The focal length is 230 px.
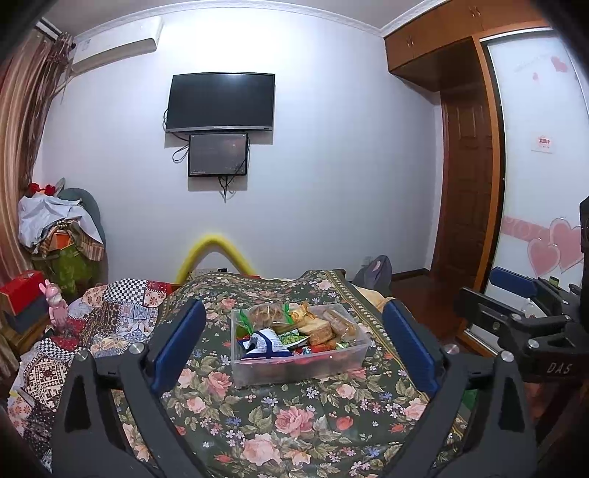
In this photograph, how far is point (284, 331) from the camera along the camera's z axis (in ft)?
1.412

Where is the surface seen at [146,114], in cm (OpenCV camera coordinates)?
(-104.3, -86.5, 115.9)

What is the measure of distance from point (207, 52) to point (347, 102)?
3.818 ft

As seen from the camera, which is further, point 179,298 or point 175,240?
point 175,240

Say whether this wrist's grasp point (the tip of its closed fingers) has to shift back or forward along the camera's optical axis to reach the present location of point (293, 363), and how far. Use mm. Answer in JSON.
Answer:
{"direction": "forward", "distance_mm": 210}

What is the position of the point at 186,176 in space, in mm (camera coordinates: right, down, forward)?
(-732, -416, 1371)

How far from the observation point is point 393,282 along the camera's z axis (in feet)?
6.845

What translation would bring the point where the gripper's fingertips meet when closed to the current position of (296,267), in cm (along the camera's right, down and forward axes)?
(1.5, 19.7, 164.2)

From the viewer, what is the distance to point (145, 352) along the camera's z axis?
6.6cm

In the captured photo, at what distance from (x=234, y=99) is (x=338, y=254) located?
1.434 meters

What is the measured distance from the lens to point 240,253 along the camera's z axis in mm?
1612

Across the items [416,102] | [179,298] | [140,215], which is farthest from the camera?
[416,102]

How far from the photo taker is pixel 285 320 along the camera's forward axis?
0.436 metres

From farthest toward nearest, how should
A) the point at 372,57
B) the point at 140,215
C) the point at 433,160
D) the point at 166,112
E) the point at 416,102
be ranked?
the point at 433,160
the point at 416,102
the point at 372,57
the point at 140,215
the point at 166,112

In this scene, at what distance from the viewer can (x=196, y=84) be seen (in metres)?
1.147

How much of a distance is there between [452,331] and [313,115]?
189.7 cm

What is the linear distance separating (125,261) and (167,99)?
4.002 feet

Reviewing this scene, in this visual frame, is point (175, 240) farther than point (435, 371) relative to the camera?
Yes

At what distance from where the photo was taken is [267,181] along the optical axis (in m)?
1.538

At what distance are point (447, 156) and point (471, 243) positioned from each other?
0.897 m

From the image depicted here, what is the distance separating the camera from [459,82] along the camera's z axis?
132.5 centimetres

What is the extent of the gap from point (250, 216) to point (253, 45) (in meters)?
1.339

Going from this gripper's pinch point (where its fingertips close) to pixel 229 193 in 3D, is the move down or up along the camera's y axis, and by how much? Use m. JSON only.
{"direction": "up", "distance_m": 0.337}

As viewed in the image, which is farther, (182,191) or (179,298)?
(182,191)

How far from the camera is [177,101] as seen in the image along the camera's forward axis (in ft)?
3.763

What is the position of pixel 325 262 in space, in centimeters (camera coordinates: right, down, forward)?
(24.7, 20.2, 183.4)

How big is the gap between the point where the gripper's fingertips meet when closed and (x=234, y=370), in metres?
0.276
